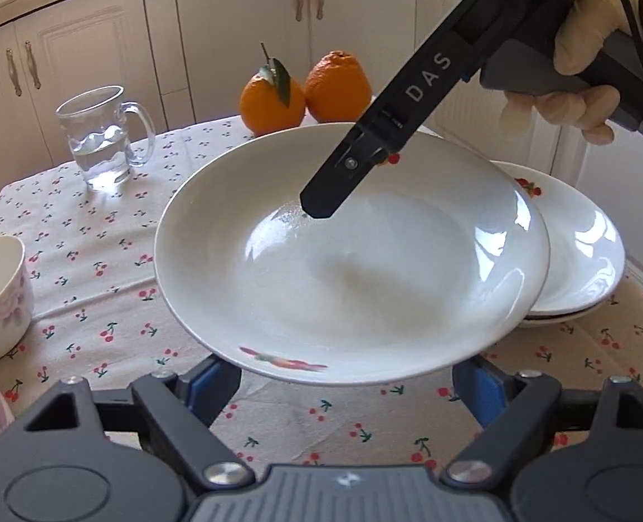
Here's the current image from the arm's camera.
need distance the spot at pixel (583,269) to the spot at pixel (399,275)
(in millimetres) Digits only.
176
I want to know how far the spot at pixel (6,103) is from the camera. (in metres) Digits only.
0.853
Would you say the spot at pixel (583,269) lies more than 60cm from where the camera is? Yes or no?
no
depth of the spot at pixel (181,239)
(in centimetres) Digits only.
17.6
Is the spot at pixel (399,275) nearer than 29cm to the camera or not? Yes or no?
yes
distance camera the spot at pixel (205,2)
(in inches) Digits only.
37.3
